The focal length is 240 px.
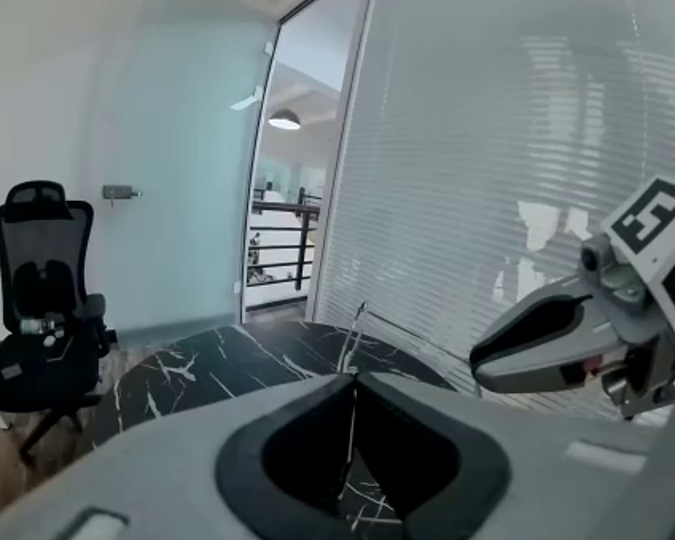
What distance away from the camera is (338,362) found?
0.607m

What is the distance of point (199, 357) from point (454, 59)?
1059mm

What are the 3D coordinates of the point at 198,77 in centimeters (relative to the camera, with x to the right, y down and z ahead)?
(-84.6, -112.5, 108.7)

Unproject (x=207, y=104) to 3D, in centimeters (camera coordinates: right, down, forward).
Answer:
(-80.2, -99.1, 119.5)

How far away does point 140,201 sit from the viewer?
1150mm

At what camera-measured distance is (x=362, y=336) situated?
73.2 centimetres

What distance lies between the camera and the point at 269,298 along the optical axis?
2.319 metres

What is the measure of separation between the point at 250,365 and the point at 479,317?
58.6cm

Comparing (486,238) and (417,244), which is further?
(417,244)

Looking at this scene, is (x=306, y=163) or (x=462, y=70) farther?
(x=306, y=163)

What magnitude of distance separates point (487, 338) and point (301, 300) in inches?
94.36

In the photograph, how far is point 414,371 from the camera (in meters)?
0.597

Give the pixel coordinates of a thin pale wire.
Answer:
[360, 324]

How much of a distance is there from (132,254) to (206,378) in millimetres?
1224

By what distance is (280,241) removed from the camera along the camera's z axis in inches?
94.84

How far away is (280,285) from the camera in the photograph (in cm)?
244.3

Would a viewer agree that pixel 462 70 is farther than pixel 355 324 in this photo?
No

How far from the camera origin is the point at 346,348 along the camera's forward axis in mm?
665
